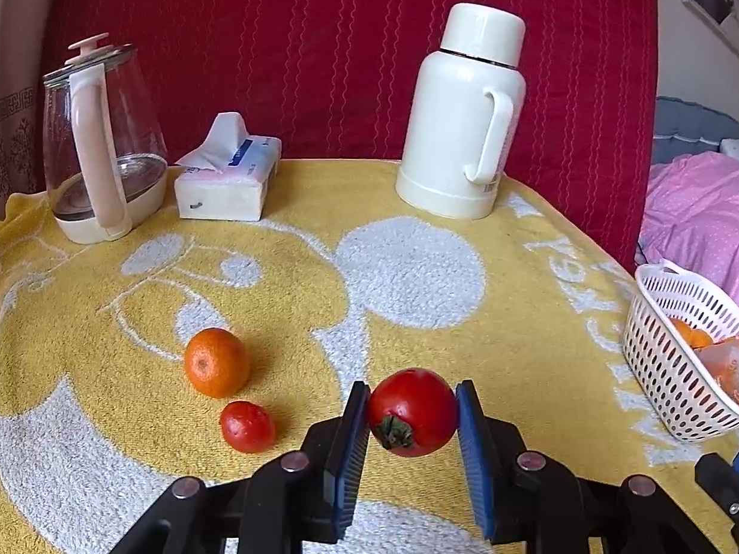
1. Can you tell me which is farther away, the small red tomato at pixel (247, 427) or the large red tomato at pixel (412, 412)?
The small red tomato
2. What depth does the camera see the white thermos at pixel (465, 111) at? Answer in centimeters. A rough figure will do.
About 34 centimeters
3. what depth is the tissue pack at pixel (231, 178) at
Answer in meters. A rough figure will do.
About 0.31 meters
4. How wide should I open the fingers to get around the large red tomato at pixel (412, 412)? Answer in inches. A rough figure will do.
About 1 inch
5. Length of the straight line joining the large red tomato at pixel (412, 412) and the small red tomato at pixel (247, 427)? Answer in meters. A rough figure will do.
About 0.11 meters
